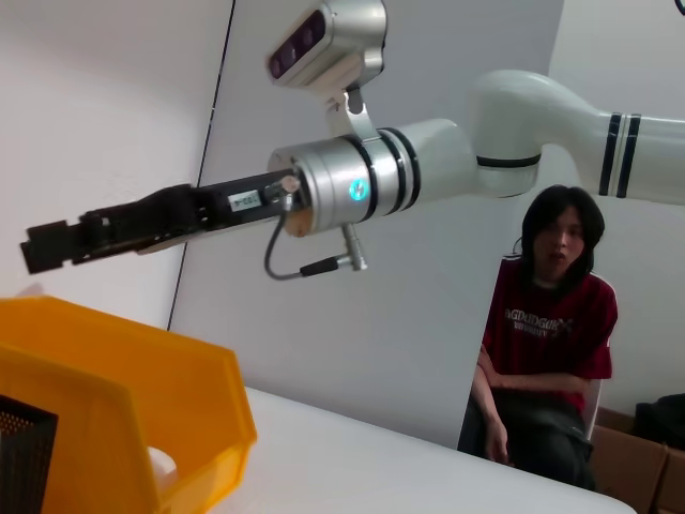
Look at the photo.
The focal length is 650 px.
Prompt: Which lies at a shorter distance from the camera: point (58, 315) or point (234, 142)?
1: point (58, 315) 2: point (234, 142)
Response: 1

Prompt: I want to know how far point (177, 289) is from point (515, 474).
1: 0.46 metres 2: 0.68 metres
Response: 1

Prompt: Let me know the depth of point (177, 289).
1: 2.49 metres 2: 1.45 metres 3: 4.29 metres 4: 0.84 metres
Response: 4

